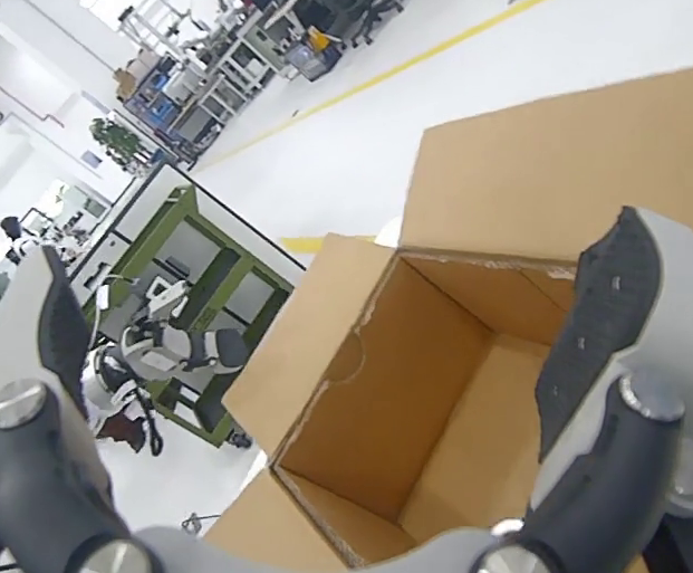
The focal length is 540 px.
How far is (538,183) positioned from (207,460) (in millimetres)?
2007

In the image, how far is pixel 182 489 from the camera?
2.125 meters

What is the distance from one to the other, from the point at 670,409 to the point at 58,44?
6.505 metres

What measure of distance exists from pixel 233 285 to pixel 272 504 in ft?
4.545

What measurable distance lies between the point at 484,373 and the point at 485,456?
8.4cm

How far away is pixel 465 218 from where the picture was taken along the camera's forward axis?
43.9 cm

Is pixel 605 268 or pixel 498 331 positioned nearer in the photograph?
pixel 605 268

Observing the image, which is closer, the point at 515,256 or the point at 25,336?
the point at 25,336

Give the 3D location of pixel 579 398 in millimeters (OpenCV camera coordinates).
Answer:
(35, 17, 83)

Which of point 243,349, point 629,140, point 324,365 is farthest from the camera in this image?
point 243,349

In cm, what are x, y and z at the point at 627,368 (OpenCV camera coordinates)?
(4.0, 1.2, 7.8)

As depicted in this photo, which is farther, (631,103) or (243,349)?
(243,349)

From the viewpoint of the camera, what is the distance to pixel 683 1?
1614mm

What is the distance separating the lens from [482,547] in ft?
0.217

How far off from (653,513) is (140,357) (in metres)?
0.579

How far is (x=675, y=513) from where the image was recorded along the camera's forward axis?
8.1 cm

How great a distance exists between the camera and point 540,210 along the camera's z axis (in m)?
0.370

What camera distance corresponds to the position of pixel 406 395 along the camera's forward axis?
0.539 m

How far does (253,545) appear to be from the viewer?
1.381ft

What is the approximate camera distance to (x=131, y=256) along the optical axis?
1.772m

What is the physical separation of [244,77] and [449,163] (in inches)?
212.55

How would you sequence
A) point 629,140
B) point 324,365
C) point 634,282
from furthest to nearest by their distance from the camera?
point 324,365 → point 629,140 → point 634,282

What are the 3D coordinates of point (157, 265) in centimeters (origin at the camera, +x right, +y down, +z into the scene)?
(-67.6, -7.0, 188.0)
